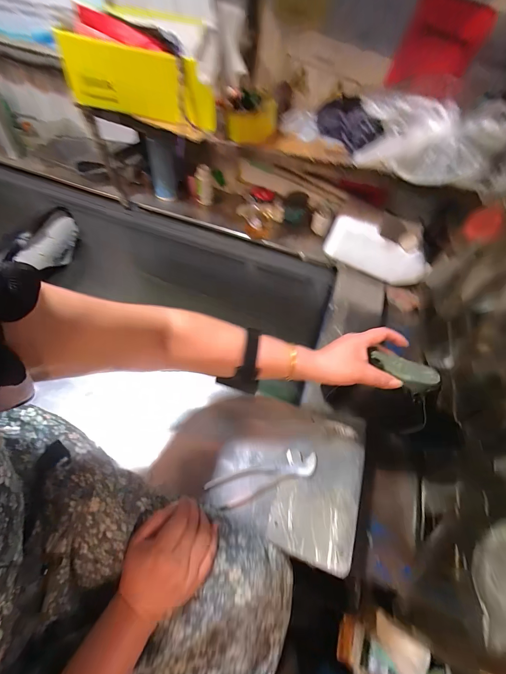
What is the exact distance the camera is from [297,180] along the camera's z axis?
2.989ft

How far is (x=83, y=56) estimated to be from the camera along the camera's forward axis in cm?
58.2

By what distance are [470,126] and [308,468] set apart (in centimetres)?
69.9

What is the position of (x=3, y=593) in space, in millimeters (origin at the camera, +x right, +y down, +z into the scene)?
(-197, 202, 219)

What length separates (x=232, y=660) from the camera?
0.37 m

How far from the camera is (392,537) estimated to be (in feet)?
1.67

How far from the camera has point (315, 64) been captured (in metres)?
0.70

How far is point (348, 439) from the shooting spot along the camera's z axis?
526mm

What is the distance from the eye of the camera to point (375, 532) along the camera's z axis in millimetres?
519

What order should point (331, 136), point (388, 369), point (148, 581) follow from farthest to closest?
point (331, 136) > point (388, 369) > point (148, 581)

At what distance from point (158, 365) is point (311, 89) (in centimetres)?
85.0

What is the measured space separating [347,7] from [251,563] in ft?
3.30

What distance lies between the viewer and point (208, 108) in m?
0.61

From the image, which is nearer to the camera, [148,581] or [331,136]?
[148,581]

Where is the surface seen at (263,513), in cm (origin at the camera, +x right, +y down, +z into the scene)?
(1.6, 27.8, 44.2)

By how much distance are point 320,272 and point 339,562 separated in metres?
0.68

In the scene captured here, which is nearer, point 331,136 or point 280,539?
point 280,539

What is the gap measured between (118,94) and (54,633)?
2.997 ft

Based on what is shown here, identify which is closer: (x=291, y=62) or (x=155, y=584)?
(x=155, y=584)

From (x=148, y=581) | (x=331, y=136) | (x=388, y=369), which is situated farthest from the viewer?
(x=331, y=136)

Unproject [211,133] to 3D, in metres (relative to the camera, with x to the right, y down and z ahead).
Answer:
(-0.095, -0.462, 0.662)

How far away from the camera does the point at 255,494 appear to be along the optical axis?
45.4cm

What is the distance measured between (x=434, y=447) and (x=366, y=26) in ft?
3.07
